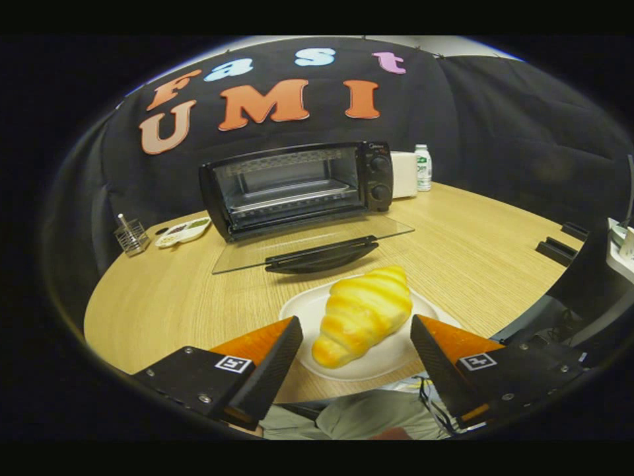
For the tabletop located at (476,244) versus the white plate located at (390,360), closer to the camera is the white plate.
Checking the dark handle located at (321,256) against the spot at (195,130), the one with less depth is the dark handle located at (321,256).
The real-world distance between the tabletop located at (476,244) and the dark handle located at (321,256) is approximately 25.9 cm.
